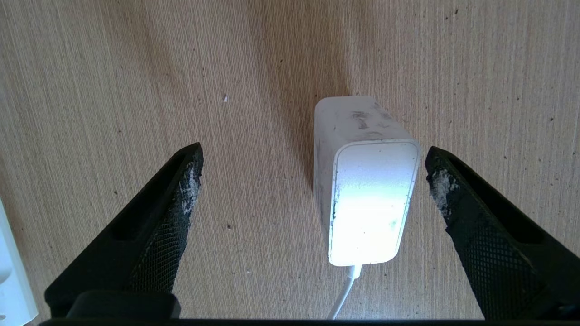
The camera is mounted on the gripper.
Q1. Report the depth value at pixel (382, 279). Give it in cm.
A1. 16.5

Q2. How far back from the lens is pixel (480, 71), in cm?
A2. 14.4

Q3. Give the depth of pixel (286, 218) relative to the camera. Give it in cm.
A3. 15.3

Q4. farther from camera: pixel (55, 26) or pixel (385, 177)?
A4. pixel (55, 26)

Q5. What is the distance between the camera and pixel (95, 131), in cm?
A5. 13.6

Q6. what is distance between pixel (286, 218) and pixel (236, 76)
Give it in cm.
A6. 7.3

